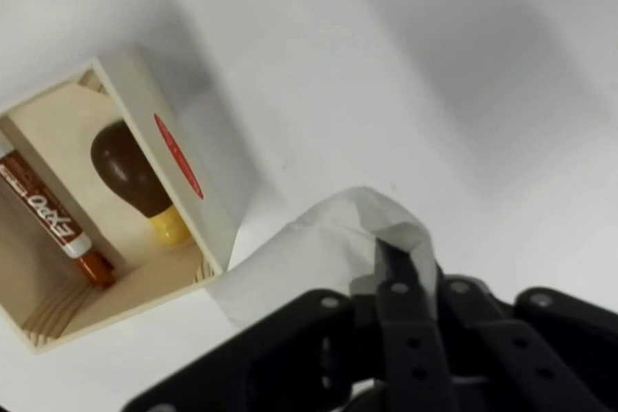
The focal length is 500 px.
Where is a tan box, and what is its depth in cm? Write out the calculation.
Position in the image: (53, 306)
Endpoints: (13, 105), (128, 316)
Span in pixels = sqrt((128 - 13)^2 + (316 - 105)^2) = 240 px
True span ≈ 14.9 cm
Distance from the camera = focal length * true span / span in pixels = 500 * 14.9 / 240 = 31.0 cm
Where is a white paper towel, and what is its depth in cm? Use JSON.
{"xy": [318, 253], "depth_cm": 16.5}
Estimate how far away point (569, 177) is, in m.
0.33
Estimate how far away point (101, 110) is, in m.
0.31
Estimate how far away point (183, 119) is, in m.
0.31
